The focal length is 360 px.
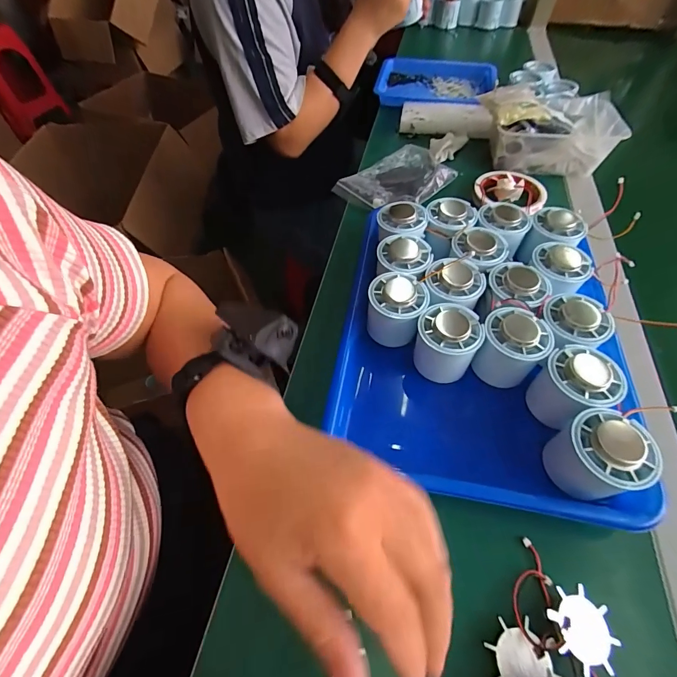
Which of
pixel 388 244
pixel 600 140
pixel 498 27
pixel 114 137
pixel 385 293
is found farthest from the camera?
pixel 114 137

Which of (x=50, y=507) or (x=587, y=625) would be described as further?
(x=587, y=625)

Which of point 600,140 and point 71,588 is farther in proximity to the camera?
point 600,140

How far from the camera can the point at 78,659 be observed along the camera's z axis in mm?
179

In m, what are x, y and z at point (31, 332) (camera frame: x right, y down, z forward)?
(-0.133, -0.002, 0.157)

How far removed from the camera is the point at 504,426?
1.068 feet

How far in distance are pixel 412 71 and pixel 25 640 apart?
0.926 meters

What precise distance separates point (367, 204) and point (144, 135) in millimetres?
1263

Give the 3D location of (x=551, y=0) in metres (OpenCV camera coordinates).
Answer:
(0.490, -0.777, 0.828)

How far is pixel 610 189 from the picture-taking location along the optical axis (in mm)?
1061

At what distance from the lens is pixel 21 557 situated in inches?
5.93

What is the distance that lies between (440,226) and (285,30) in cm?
42.8

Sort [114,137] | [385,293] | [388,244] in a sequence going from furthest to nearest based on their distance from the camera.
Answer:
[114,137], [388,244], [385,293]

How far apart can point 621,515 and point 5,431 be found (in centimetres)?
35.7

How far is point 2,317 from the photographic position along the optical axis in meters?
0.145

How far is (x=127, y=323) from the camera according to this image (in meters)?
0.264

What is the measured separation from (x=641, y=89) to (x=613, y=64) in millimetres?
99

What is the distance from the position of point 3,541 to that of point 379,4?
2.296ft

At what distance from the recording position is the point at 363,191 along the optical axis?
0.484 metres

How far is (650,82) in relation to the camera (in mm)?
905

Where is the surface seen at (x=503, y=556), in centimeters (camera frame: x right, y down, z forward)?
(11.7, 15.5, 25.6)

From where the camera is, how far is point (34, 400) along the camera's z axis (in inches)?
6.29

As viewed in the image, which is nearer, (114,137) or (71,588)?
(71,588)
